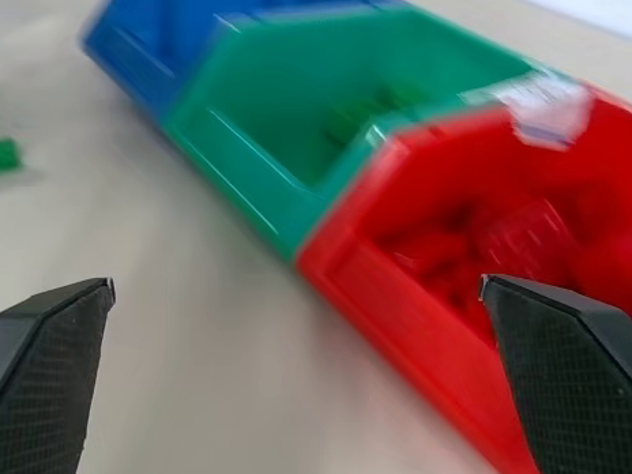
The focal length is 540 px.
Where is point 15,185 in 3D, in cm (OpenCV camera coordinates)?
(-15.6, -2.7, 26.8)

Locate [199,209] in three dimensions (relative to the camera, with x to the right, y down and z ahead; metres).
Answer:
(-0.060, -0.014, 0.275)

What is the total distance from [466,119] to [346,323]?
0.099 metres

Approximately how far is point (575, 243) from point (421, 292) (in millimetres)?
69

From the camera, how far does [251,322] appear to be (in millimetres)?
224

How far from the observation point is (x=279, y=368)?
0.209 meters

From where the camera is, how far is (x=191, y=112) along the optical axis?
0.269 m

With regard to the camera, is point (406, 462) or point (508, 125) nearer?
point (406, 462)

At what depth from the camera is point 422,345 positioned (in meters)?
0.193

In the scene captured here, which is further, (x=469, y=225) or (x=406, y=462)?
(x=469, y=225)

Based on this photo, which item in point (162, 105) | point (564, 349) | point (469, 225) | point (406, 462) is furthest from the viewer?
point (162, 105)

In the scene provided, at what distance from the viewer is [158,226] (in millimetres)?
260

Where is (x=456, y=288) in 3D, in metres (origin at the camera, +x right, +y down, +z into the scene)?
(0.054, 0.020, 0.210)

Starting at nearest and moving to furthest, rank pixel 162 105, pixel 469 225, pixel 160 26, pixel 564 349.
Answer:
pixel 564 349, pixel 469 225, pixel 162 105, pixel 160 26

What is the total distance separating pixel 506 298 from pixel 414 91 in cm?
27.4

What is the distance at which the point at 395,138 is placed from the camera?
21.0cm

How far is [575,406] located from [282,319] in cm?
16.1

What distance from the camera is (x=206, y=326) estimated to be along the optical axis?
21.9 cm

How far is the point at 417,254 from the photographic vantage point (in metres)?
0.215

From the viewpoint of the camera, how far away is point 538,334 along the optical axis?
0.085m

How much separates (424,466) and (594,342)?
0.131 metres

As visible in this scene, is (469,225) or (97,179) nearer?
(469,225)

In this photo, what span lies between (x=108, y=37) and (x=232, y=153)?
0.142 m
